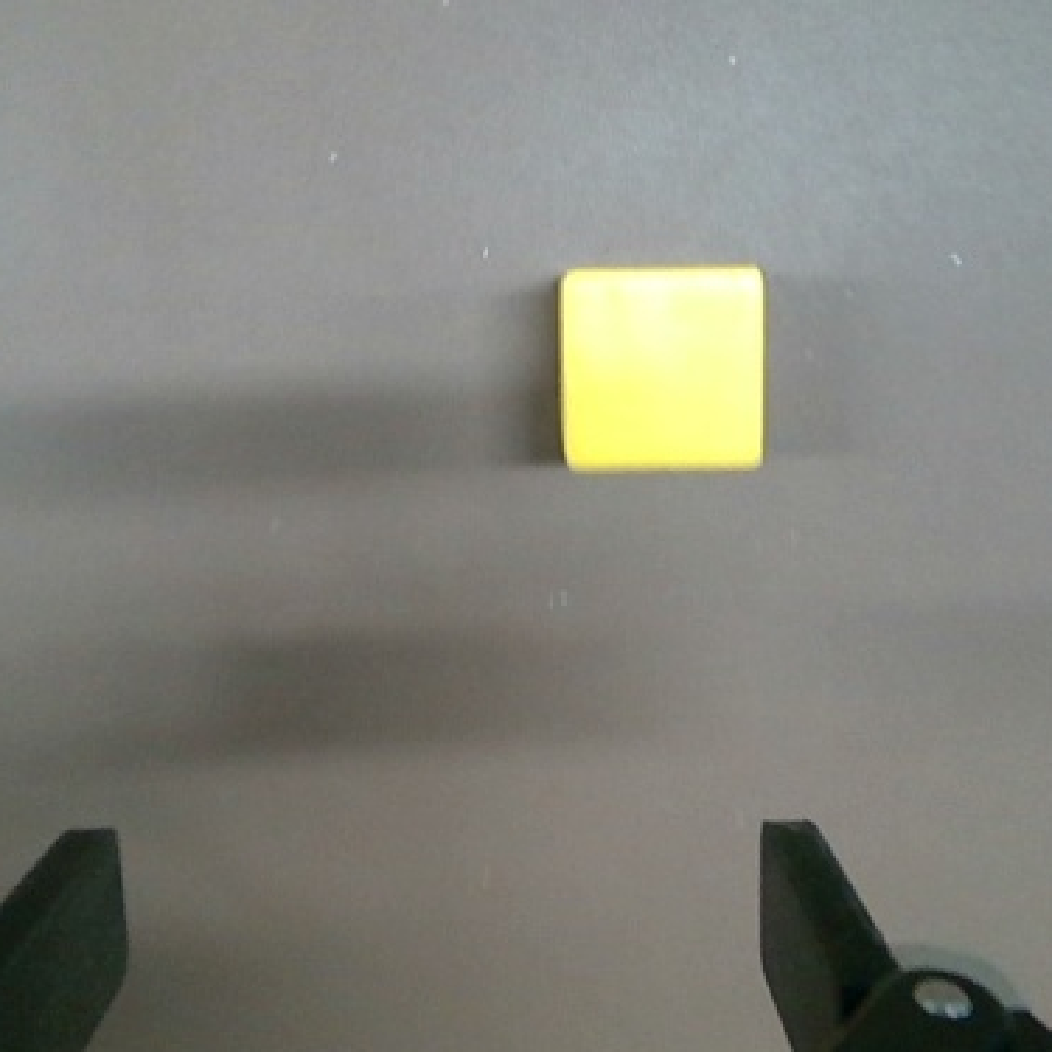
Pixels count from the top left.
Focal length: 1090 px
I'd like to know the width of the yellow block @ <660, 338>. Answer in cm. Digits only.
4.8
